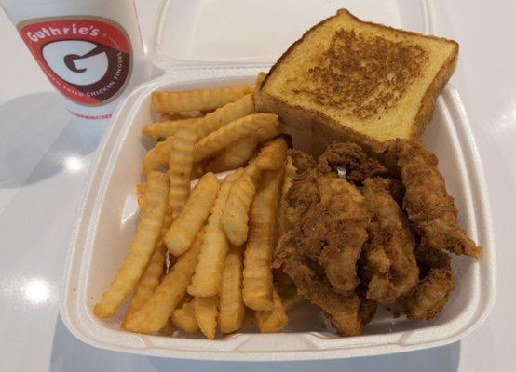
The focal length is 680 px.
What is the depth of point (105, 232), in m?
0.356
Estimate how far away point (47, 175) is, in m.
0.425
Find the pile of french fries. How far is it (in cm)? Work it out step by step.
Location: (206, 220)
Edges: (189, 330), (226, 88)
Size in pixels = sqrt((226 - 189)^2 + (330 - 88)^2) = 245 px
Real size: about 12.1 cm
Distance from the camera = focal length * real size / size in pixels = 680 * 12.1 / 245 = 33.6 cm
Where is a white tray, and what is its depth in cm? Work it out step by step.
Location: (303, 332)
Edges: (75, 239), (493, 258)
Size in pixels = sqrt((493 - 75)^2 + (258 - 239)^2) = 418 px
Real size: about 20.7 cm
Distance from the camera = focal length * real size / size in pixels = 680 * 20.7 / 418 = 33.7 cm
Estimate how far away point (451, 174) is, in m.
0.353
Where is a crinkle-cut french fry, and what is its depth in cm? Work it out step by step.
Location: (137, 246)
Edges: (107, 317), (167, 178)
Size in pixels = sqrt((167 - 107)^2 + (317 - 178)^2) = 151 px
Real size: about 7.3 cm
Distance from the camera = focal length * real size / size in pixels = 680 * 7.3 / 151 = 32.9 cm
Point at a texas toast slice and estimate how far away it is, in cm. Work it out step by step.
Location: (358, 82)
Edges: (253, 95), (453, 71)
Size in pixels = sqrt((453 - 253)^2 + (95 - 71)^2) = 201 px
Real size: about 11.2 cm
Distance from the camera = focal length * real size / size in pixels = 680 * 11.2 / 201 = 37.9 cm
